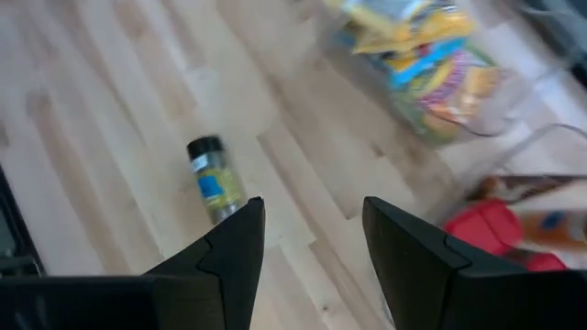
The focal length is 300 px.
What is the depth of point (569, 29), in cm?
38.9
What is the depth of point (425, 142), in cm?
38.5
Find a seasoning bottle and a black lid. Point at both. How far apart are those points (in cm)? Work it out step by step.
Seasoning bottle: at (216, 182), depth: about 34.4 cm
Black lid: at (206, 145), depth: about 35.3 cm
Difference in the image plane: about 4.6 cm
Depth difference = 35.3 - 34.4 = 0.9 cm
Distance = sqrt(difference in the image plane^2 + depth difference^2) = sqrt(4.6^2 + 0.9^2) = 4.7 cm
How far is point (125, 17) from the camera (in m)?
0.44
